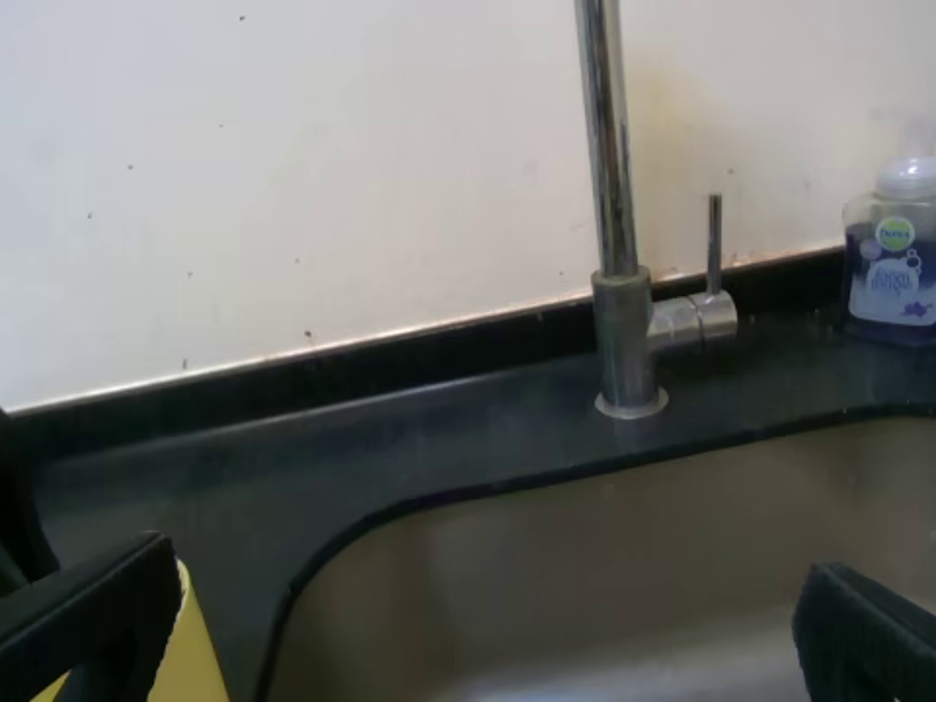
Operator: How far must the arm move sideways so the gripper is aligned with the soap bottle @ [911, 223]?
Robot: Should be 10.7 inches to the right.
Operator: Is the faucet @ [642, 328] less than 22 inches away from the gripper tips or not? Answer yes or no.
Robot: Yes
Operator: From where this photo was taken, how far away is the soap bottle @ [911, 223]?
Robot: Approximately 16.3 inches.
